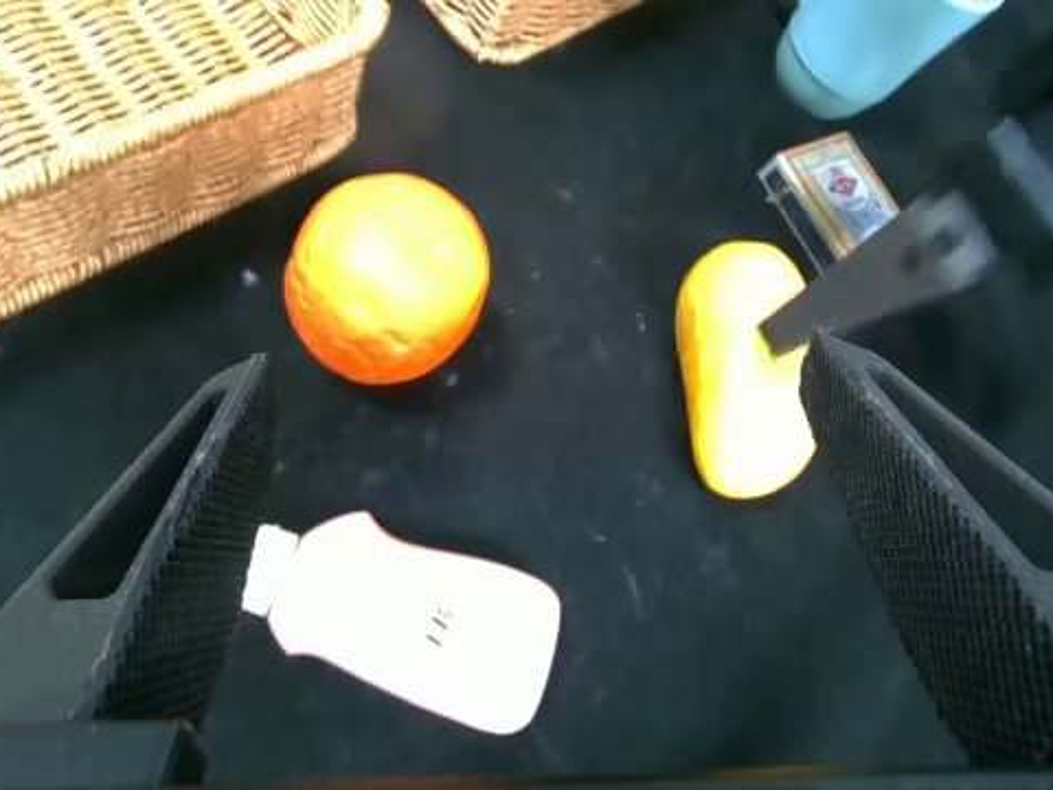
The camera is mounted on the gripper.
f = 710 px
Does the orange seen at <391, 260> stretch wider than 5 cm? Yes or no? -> Yes.
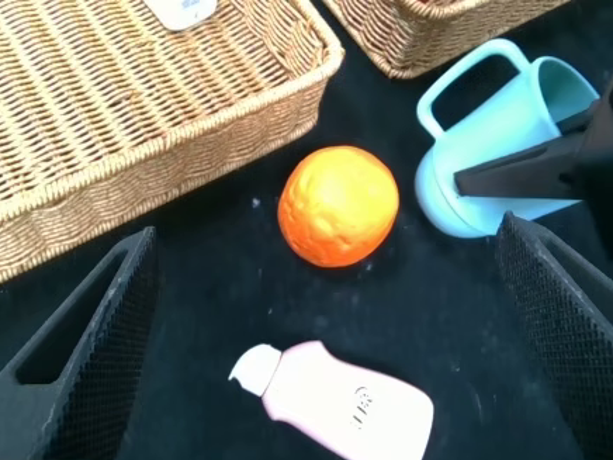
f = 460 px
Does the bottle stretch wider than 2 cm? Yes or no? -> Yes.
